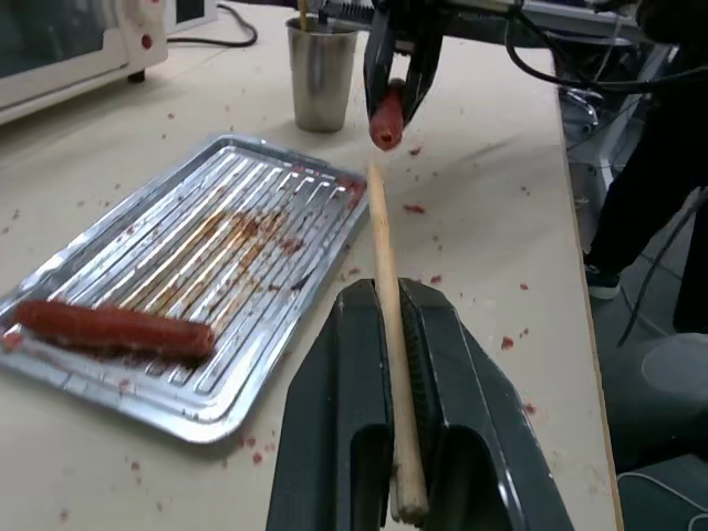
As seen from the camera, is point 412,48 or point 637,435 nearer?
point 412,48

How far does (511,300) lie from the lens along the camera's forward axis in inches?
10.04

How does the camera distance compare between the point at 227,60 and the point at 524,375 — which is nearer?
the point at 524,375

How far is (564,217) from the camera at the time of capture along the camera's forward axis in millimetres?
326

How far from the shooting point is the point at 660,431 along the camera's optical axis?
1.144 feet

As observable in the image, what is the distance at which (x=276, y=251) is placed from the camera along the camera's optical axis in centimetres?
26.6

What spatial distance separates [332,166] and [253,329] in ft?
0.541

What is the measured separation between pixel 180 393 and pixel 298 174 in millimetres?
195

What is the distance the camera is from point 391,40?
25.2 cm

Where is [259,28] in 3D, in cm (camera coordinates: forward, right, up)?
(65.0, -13.8, 36.1)

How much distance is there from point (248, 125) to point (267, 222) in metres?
0.159

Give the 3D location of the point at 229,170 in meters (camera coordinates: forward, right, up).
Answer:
(0.327, -0.091, 0.073)

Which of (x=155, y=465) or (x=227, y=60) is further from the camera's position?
(x=227, y=60)

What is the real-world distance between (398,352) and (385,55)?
22.5cm

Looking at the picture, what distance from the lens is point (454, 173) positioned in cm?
36.3

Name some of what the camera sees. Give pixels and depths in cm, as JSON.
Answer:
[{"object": "steel cup", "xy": [323, 56], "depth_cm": 35.5}, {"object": "skewer", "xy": [384, 254], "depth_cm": 10.2}]

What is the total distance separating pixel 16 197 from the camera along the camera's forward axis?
29.1 centimetres

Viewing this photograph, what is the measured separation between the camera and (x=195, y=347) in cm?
20.3
